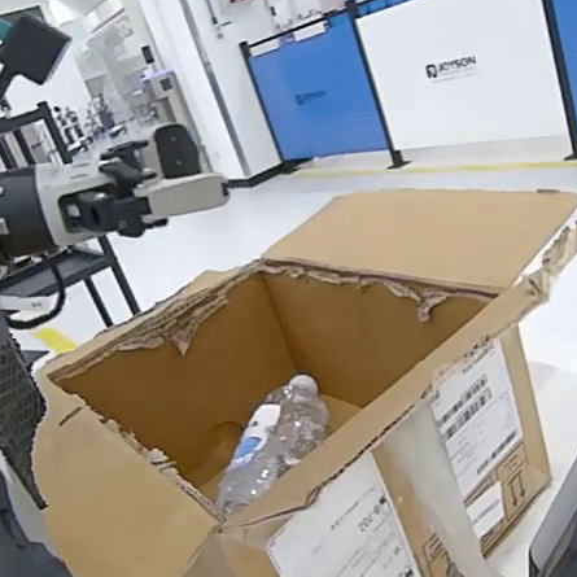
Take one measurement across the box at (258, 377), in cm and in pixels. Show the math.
Actual size ≈ 37.6 cm
Edges: (93, 340), (542, 442)
Size in pixels = sqrt((542 - 93)^2 + (442 - 340)^2) = 460 px
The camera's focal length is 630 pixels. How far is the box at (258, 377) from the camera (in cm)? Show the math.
Depth = focal length * actual size / size in pixels = 630 * 37.6 / 460 = 51.5 cm
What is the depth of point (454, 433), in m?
0.381
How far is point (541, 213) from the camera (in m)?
0.480
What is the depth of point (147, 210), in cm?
38.7
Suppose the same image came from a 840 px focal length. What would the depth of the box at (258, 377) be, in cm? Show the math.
Depth = focal length * actual size / size in pixels = 840 * 37.6 / 460 = 68.7 cm
